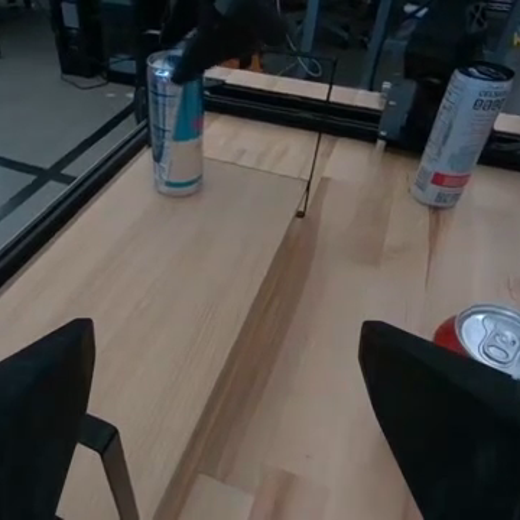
(1) Exceeds 0.1 m in width: the can at (480, 80)? (yes/no)
Solution: No
(2) Find the distance between the canned beverage at (175, 100) and the camera.
Solution: 0.431 m
